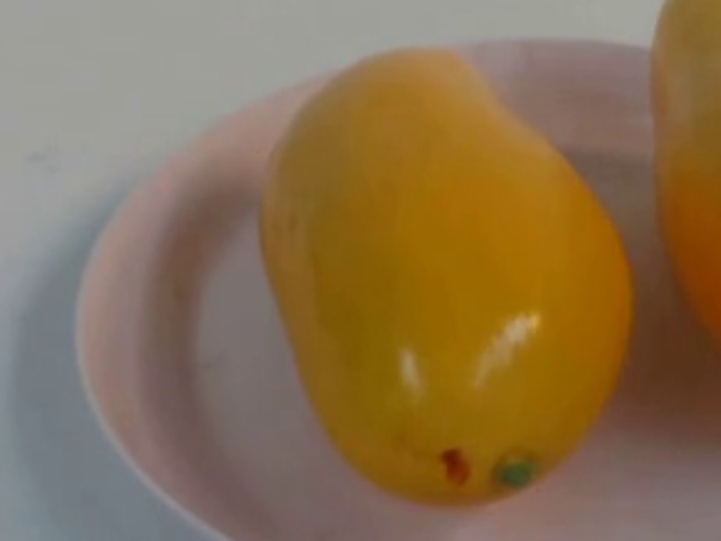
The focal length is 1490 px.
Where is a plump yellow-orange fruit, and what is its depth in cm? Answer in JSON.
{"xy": [448, 263], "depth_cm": 24.1}
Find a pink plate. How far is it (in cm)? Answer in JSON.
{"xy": [704, 500], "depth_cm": 27.9}
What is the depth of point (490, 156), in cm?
25.8
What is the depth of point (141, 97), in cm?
40.0
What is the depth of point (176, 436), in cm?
29.3
